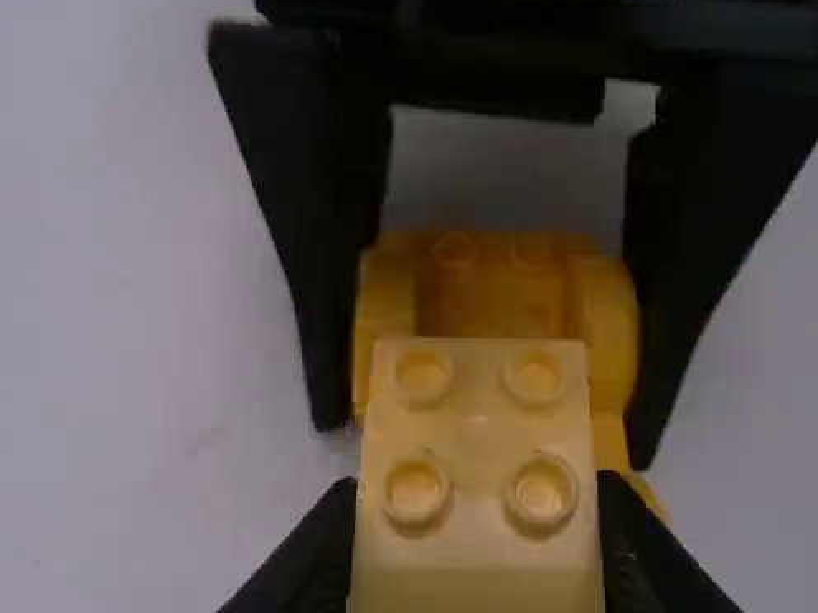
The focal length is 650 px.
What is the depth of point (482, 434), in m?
0.09
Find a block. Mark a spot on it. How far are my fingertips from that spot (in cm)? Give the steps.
Where the fingertips would meet: at (479, 510), depth ≈ 9.5 cm
Block: at (479, 546), depth ≈ 8.1 cm
Forward = object depth - fingertip depth = 8.1 - 9.5 = -1.4 cm
Right of the fingertips ≈ 0.0 cm
Down from the fingertips ≈ 0.0 cm
Distance = √(forward² + right² + down²) = √((-1.4)² + 0.0² + 0.0²) = 1.4 cm
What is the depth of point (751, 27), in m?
0.10
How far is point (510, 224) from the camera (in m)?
0.18
